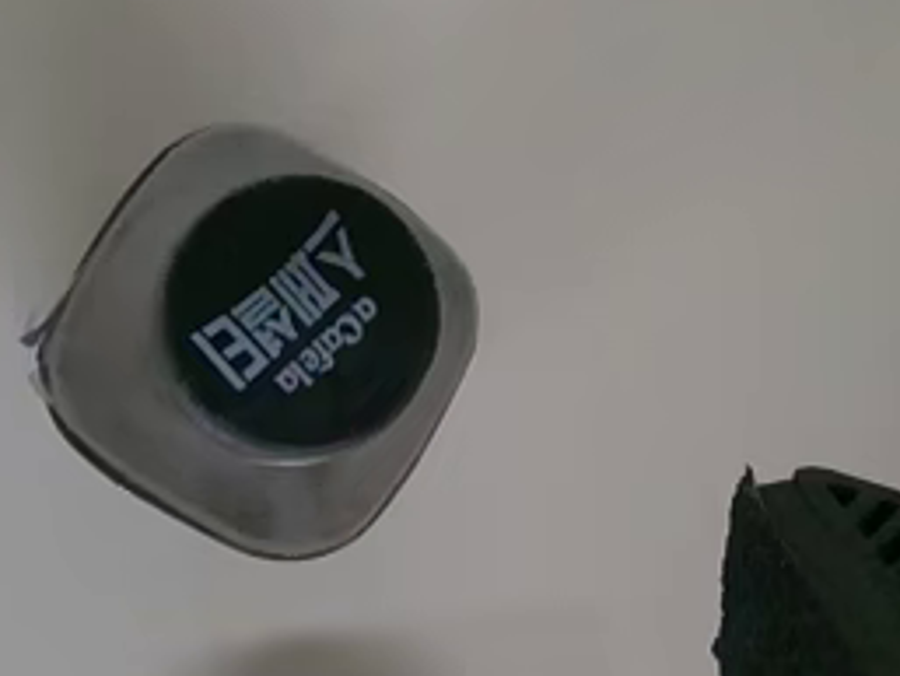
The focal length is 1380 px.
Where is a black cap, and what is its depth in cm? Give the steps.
Position in the image: (299, 288)
Edges: (166, 311), (439, 311)
Size in pixels = 439 - 166 = 273 px
Actual size ≈ 3.7 cm
Distance from the camera = focal length * actual size / size in pixels = 1380 * 3.7 / 273 = 18.7 cm
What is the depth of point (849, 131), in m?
0.38
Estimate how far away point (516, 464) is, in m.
0.36
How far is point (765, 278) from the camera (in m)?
0.37
